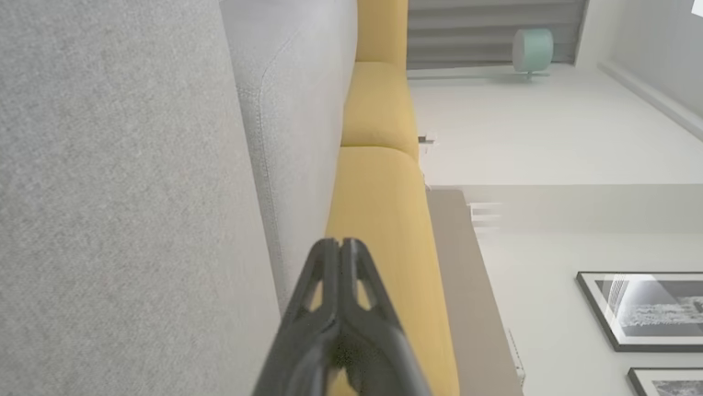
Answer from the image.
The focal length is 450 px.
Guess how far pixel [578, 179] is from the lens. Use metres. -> 2.192
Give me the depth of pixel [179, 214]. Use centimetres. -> 26.0
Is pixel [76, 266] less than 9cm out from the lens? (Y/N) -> N.
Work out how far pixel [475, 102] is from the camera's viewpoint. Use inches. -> 122.9
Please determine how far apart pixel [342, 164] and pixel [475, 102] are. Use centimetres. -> 176.5
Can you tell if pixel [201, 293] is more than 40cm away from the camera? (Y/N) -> N.
